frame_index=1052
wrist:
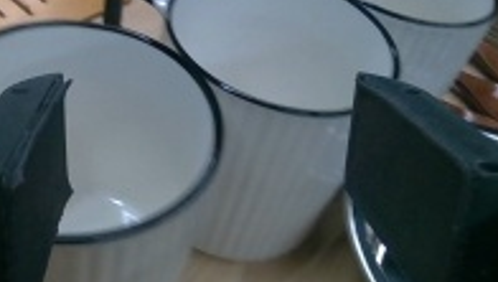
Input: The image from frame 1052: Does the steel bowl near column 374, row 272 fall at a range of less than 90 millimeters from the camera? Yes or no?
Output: No.
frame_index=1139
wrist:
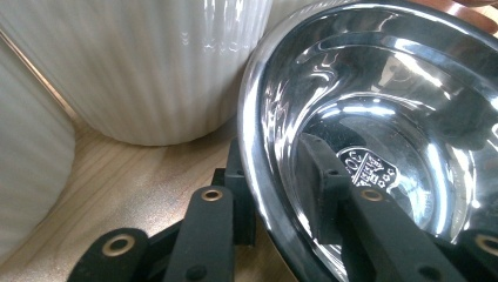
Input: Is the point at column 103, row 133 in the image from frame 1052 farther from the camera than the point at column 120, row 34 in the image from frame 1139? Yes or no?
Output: Yes.
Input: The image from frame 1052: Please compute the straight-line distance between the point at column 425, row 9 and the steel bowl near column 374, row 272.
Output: 142 millimeters.
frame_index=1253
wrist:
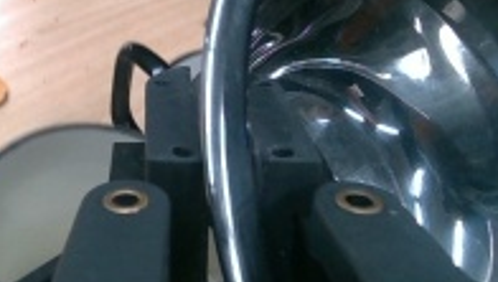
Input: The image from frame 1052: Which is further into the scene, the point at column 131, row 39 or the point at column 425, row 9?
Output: The point at column 425, row 9.
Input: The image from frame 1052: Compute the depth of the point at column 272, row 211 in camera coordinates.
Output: 218 millimeters.
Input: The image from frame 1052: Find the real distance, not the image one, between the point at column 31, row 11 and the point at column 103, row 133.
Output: 159 millimeters.
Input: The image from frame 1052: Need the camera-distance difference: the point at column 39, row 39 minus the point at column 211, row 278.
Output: -67 millimeters.
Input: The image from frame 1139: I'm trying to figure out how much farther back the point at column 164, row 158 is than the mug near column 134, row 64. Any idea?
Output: 49 millimeters.
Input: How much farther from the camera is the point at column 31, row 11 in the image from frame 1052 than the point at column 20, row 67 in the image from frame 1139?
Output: 251 millimeters.
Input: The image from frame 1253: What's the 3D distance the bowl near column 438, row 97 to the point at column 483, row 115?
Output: 15 millimeters.
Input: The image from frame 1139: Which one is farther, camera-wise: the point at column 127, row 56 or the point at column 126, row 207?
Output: The point at column 126, row 207.
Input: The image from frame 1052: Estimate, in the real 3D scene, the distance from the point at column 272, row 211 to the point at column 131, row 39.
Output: 86 millimeters.
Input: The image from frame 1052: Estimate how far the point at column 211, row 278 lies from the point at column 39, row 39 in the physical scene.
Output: 125 millimeters.
